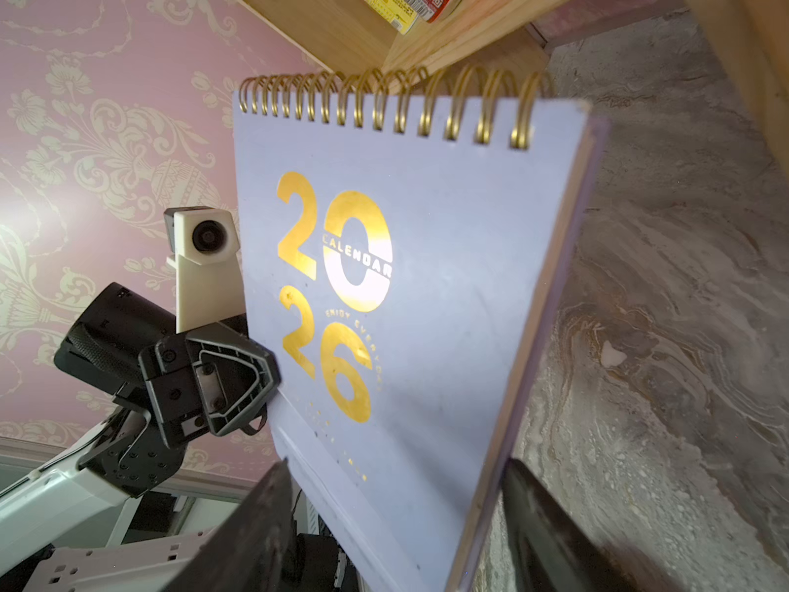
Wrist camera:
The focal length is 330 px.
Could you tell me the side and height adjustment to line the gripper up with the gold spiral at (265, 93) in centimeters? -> Left: 4.8 cm, up: 9.4 cm.
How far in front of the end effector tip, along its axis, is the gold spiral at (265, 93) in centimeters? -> Around 7.8 cm.
